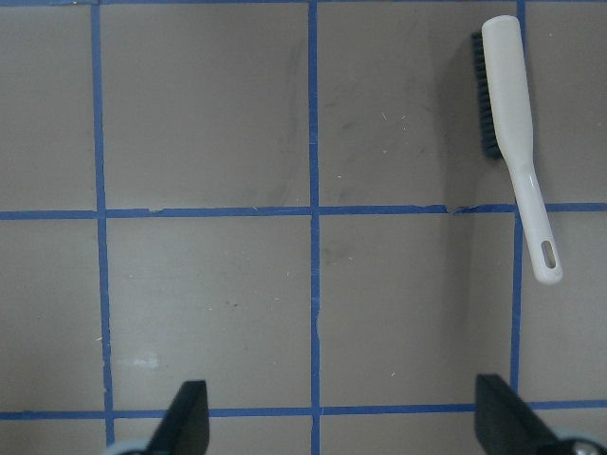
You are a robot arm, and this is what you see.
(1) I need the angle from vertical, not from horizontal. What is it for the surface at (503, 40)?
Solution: 86°
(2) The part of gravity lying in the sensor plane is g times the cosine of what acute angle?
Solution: 85°
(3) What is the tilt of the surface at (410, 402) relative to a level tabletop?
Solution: 0°
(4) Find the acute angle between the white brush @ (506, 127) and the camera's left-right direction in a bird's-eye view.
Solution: 80°
